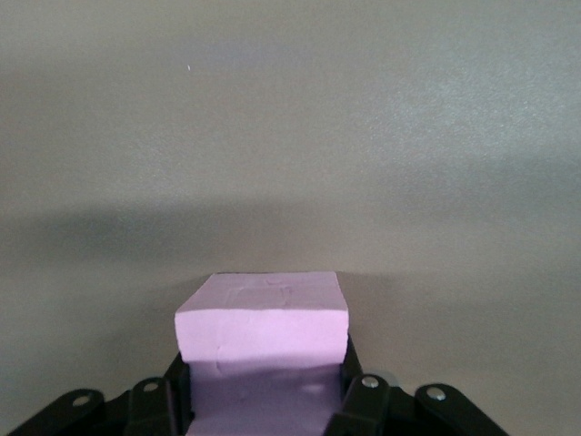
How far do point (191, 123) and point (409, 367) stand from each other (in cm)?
16.7

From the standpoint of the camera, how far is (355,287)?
17.8 cm

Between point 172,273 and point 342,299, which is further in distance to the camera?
point 172,273

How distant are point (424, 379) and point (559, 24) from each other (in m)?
0.180

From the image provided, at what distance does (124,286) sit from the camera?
18.7cm

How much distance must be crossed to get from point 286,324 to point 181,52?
0.138 m

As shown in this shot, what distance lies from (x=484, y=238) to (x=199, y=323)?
0.453ft

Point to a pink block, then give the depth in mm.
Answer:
(265, 337), 113 mm

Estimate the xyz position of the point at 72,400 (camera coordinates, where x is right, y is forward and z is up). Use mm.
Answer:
(-64, 103, -54)

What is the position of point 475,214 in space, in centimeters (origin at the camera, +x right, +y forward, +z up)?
(8.9, 16.9, 0.2)

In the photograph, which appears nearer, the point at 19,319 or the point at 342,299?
the point at 342,299

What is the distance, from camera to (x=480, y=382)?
17.9cm

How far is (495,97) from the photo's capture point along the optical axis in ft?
0.531

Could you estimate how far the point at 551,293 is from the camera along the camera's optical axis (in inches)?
6.73

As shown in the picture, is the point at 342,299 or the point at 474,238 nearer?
the point at 342,299

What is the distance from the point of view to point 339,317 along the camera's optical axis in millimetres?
112

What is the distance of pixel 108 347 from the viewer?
0.629 feet

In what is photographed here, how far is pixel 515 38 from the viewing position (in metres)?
0.158
